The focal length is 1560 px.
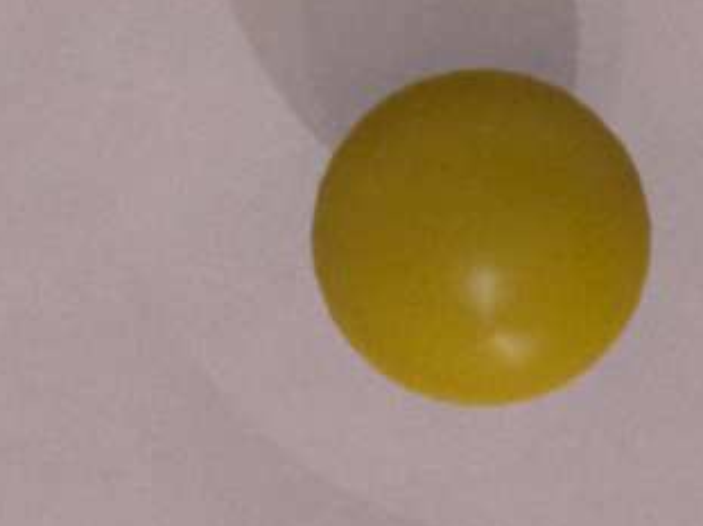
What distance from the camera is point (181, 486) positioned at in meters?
0.226

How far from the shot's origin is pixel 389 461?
8.97 inches

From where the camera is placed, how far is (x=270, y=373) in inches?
8.68

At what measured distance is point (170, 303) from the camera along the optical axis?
0.215m

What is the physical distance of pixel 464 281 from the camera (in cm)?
16.6

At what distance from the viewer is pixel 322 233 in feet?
0.582

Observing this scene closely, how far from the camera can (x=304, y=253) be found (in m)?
0.210

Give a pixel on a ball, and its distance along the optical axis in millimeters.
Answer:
[480, 238], 165 millimeters
